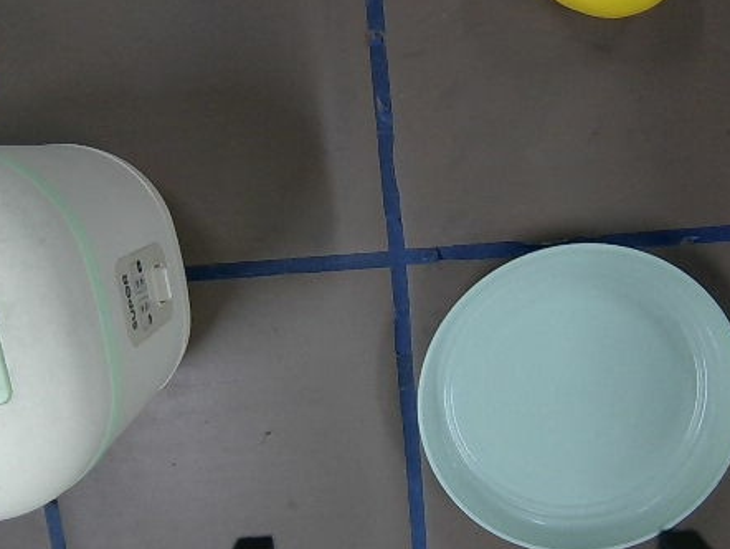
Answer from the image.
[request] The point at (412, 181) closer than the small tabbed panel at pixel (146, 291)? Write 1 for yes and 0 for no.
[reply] 0
